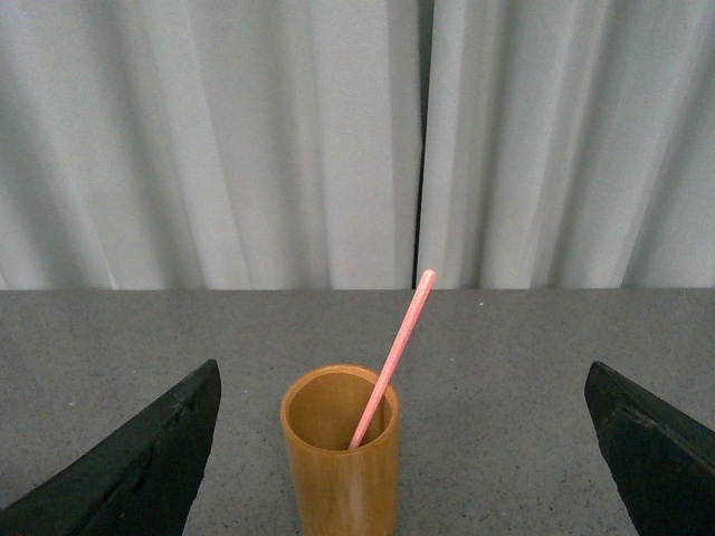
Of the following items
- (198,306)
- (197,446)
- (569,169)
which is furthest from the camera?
(198,306)

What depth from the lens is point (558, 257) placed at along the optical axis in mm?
685

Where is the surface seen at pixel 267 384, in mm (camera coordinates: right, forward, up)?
(-103, 505, -126)

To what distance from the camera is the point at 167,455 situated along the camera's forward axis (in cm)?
7.7

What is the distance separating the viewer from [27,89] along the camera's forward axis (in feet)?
1.83

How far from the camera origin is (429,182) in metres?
0.58

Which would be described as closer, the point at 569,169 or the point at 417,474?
the point at 417,474

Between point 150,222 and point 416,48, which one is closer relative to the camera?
point 416,48

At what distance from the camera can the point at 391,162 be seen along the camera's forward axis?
22.07 inches

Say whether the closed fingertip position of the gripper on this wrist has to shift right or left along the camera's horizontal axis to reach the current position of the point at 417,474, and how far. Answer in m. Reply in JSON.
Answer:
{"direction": "right", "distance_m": 0.046}

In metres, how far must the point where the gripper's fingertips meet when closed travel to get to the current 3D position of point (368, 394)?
0.24

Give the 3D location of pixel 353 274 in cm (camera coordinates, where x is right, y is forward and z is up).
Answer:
(-0.7, 66.7, -0.1)

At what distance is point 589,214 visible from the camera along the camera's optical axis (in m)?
0.63

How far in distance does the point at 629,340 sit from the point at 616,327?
0.03m

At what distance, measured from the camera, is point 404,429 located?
0.45m

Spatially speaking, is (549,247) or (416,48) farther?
(549,247)

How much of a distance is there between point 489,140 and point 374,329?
0.29 meters

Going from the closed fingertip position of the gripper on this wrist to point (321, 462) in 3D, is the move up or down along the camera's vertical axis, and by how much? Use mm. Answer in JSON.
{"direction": "down", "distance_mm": 96}

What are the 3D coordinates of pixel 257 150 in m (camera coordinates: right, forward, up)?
(-0.129, 0.571, 0.159)

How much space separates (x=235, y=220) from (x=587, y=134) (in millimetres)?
482

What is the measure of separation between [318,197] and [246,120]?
0.469ft

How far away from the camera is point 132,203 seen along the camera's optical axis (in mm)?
625

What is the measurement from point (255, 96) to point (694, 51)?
0.50 m

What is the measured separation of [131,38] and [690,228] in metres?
0.78

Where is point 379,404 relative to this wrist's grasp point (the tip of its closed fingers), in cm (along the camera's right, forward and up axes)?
(0.7, 21.9, -7.2)

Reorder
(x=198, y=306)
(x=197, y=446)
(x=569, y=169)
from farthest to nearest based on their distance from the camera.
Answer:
(x=198, y=306)
(x=569, y=169)
(x=197, y=446)

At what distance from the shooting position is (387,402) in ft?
1.02
